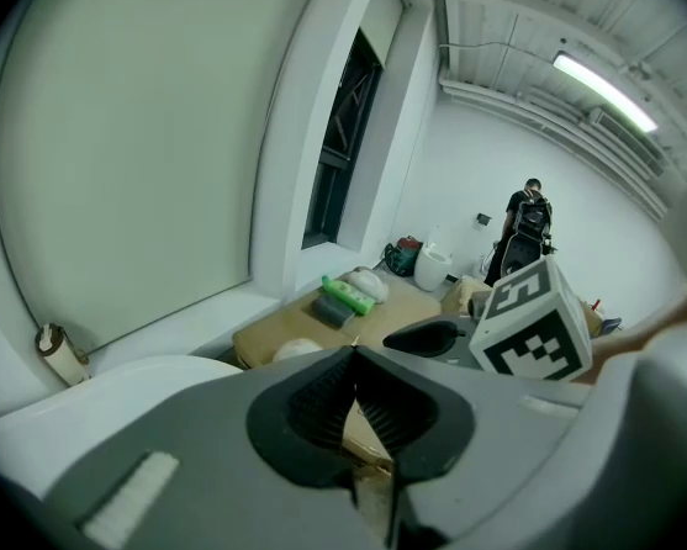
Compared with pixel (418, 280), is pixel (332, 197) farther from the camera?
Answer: no
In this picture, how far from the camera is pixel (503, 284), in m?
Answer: 0.125 m
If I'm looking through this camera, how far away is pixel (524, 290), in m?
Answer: 0.092 m
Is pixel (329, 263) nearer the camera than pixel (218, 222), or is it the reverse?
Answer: pixel (218, 222)
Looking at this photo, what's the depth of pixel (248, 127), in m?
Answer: 0.467 m
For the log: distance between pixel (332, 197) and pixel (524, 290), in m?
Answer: 1.429 m
